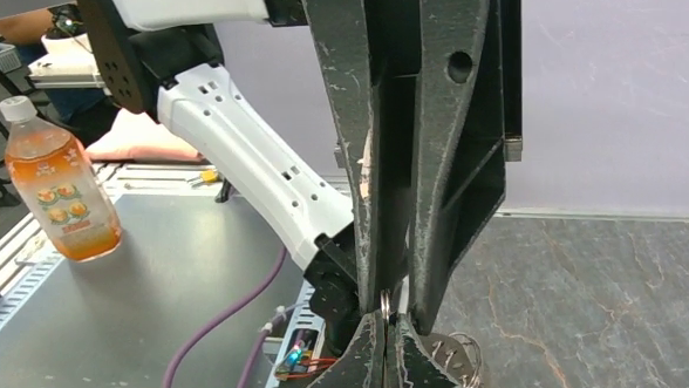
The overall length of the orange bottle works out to 20 centimeters.
